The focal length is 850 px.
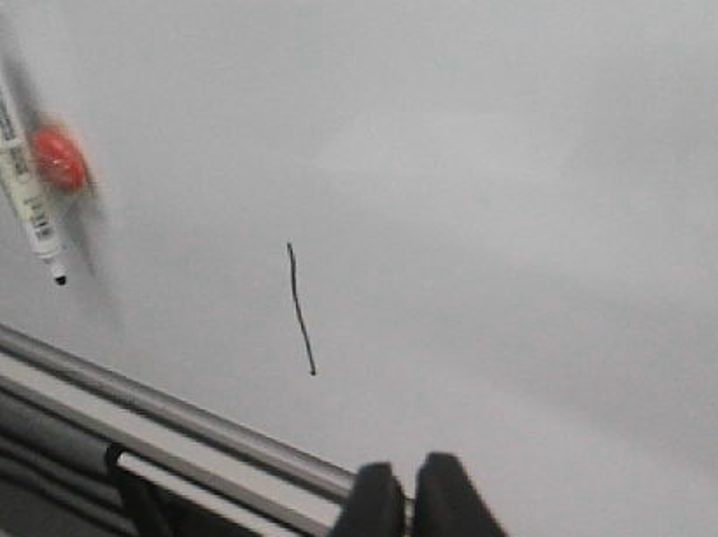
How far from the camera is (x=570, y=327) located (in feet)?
0.90

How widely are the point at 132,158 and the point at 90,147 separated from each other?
24 millimetres

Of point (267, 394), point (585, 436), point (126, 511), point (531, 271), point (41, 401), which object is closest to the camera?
point (531, 271)

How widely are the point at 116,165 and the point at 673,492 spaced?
0.25m

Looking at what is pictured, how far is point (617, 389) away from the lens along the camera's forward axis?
0.28 m

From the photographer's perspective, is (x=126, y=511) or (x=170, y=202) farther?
(x=126, y=511)

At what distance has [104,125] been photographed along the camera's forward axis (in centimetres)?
35.0

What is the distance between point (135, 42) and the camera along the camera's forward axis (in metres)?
0.31

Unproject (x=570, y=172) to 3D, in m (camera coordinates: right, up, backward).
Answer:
(0.059, 0.027, -0.238)

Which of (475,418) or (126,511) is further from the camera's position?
(126,511)

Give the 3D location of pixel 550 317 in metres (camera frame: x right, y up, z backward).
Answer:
(0.063, -0.016, -0.277)

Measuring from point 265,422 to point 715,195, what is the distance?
0.28m

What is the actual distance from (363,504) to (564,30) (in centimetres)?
15.3

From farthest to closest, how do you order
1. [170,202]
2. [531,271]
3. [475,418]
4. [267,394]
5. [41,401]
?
1. [41,401]
2. [267,394]
3. [170,202]
4. [475,418]
5. [531,271]

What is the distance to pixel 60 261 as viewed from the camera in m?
0.41

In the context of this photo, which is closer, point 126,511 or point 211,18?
point 211,18

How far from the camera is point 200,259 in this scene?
1.228ft

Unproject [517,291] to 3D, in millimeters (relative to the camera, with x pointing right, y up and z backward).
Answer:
(52, -7, -278)

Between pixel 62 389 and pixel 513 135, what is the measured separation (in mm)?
422

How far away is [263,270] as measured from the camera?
1.155 ft

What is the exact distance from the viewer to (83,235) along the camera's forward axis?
416 millimetres

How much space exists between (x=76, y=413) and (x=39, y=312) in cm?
9.3

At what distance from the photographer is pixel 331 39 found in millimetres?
256
